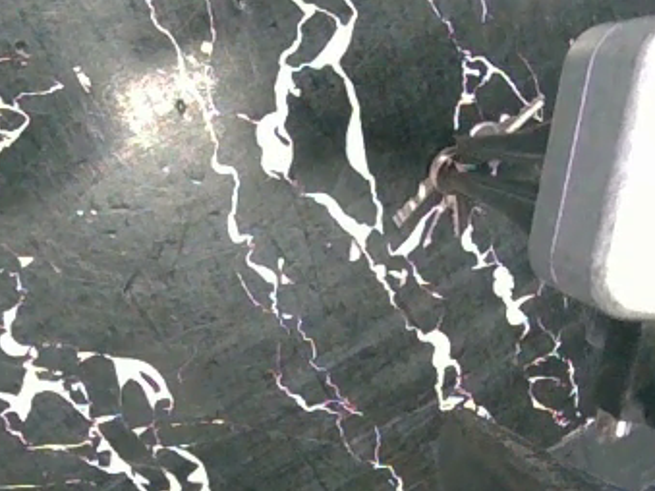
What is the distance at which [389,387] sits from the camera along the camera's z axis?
1.053ft

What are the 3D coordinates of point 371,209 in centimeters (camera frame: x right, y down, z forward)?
(1.4, -1.2, 29.0)

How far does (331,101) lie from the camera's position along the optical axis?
27.0 cm

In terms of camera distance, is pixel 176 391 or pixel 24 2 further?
pixel 176 391

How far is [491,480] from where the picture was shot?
126 millimetres

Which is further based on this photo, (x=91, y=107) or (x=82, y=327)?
(x=82, y=327)

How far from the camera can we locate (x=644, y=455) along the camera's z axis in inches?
15.80

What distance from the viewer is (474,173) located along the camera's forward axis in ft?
0.922

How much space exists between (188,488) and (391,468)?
0.281 ft

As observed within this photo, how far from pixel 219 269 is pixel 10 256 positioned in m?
0.067

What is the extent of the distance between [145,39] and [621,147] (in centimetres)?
15.6

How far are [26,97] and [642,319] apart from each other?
17.3 centimetres

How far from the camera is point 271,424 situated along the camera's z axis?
0.304 meters

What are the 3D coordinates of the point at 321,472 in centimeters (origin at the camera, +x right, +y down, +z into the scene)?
(-0.3, 8.8, 32.2)

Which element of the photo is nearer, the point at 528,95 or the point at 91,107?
the point at 91,107

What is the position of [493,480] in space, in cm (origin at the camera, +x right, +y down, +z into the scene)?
(2.4, 3.5, 12.5)

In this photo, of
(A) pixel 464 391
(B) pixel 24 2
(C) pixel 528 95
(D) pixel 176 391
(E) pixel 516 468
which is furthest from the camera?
(A) pixel 464 391

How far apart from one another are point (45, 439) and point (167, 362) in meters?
0.049

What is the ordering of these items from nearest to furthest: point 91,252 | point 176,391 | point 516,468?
point 516,468 < point 91,252 < point 176,391

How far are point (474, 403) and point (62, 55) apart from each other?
0.209 meters

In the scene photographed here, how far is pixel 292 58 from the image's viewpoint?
0.852 ft

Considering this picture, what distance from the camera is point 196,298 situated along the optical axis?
27.3 cm

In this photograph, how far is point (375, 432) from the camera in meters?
0.326
